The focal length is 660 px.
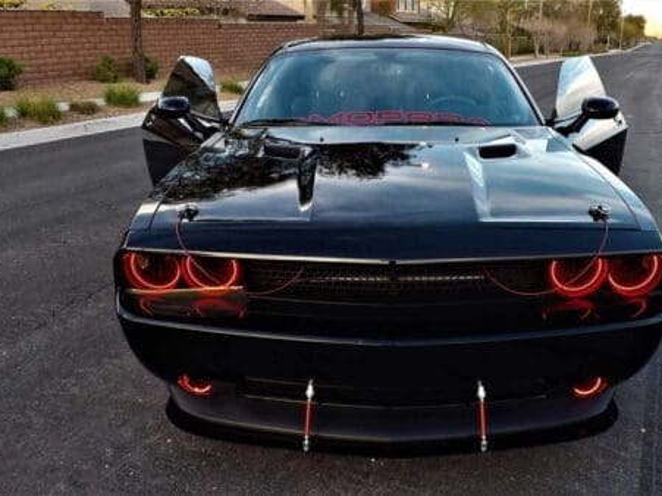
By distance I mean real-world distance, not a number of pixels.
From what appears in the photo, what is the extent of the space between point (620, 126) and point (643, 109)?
13433 millimetres

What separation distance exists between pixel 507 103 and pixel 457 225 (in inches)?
72.2

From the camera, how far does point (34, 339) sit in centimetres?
383

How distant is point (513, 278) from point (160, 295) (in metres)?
1.15

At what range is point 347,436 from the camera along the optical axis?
6.88 feet

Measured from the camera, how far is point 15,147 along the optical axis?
415 inches

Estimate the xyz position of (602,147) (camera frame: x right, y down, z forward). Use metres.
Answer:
(1.70, -0.63, 4.01)

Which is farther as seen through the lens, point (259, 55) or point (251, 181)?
point (259, 55)

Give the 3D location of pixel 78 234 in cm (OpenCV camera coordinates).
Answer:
(-218, -12, 584)

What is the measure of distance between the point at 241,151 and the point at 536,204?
1.37m

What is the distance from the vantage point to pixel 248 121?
3.60 m

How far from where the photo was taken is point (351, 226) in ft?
6.80

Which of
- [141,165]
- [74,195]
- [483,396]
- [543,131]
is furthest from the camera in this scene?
[141,165]

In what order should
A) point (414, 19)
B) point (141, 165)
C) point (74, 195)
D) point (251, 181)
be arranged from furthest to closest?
point (414, 19), point (141, 165), point (74, 195), point (251, 181)

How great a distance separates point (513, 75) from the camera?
3.93 meters

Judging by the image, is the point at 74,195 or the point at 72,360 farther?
the point at 74,195

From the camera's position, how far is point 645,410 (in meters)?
2.92

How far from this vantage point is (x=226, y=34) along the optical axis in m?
26.8

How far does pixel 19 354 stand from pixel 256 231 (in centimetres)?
220

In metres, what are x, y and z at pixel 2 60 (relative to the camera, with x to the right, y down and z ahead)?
(-7.84, -4.48, 16.22)

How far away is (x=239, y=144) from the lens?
3130 millimetres

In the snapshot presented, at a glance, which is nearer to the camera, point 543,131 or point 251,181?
point 251,181

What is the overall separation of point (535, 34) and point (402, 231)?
249 feet
